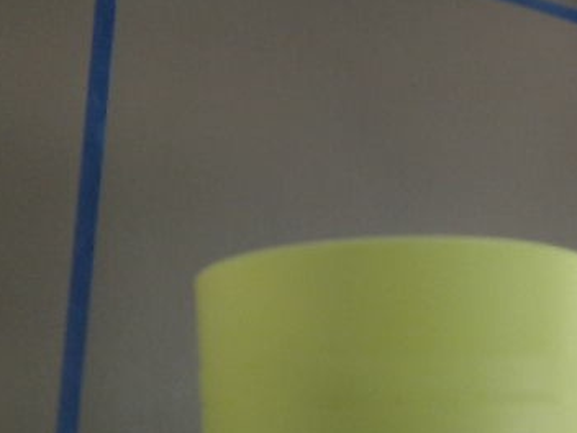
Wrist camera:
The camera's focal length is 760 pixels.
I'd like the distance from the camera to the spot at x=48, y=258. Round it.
35 cm
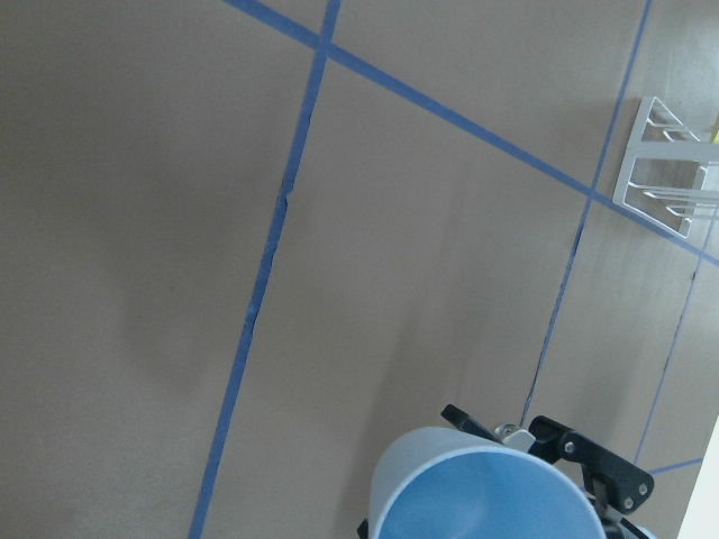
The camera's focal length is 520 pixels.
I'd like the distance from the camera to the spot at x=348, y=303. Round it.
42 cm
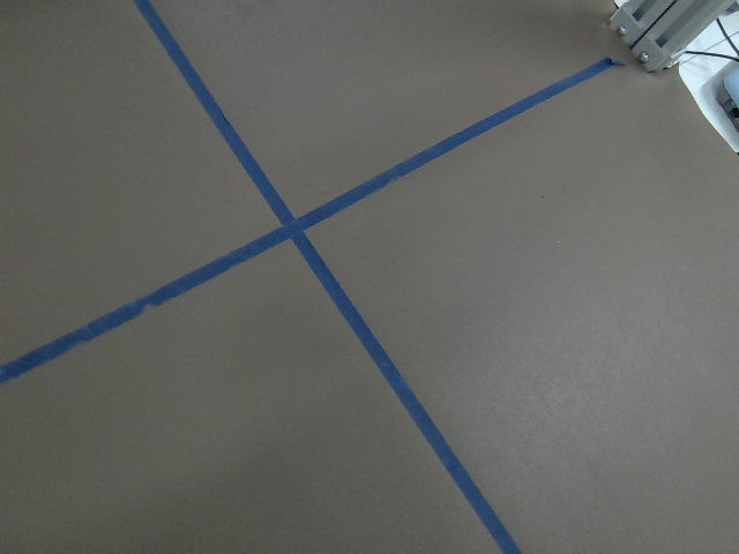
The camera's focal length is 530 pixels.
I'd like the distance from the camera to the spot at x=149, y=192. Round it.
34 cm
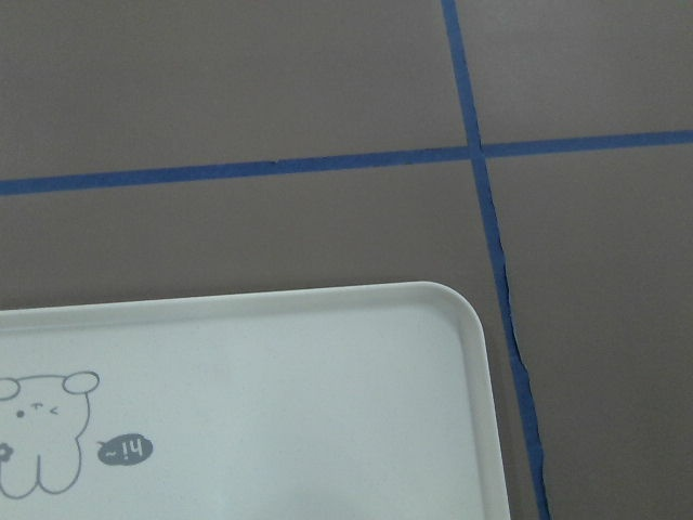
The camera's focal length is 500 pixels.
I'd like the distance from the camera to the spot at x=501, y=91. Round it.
35 cm
